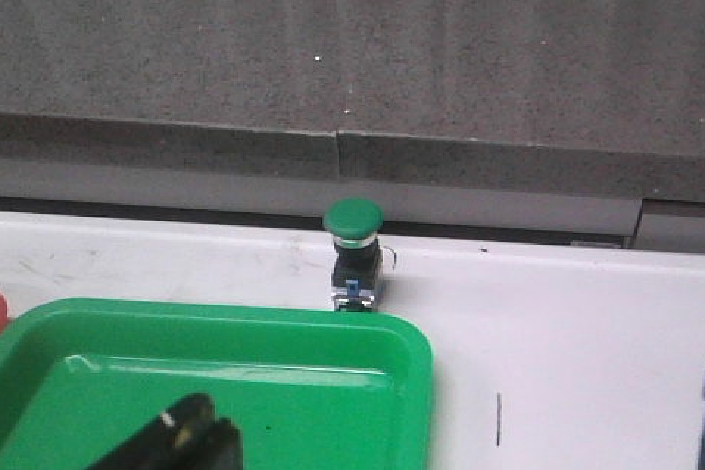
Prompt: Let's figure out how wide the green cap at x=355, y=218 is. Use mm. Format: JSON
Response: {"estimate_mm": 37}

